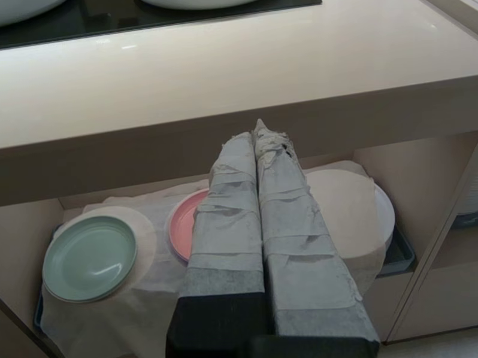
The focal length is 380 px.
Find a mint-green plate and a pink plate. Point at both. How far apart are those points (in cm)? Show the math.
Mint-green plate: at (91, 252), depth ≈ 79.9 cm
Pink plate: at (182, 217), depth ≈ 84.0 cm
Gap in the image plane ≈ 19.7 cm
Depth gap = 84.0 - 79.9 = 4.1 cm
Distance = √(gap in the image plane² + depth gap²) = √(19.7² + 4.1²) = 20.1 cm
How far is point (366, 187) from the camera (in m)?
0.875
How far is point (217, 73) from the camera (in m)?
0.506
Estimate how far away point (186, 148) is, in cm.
46.3
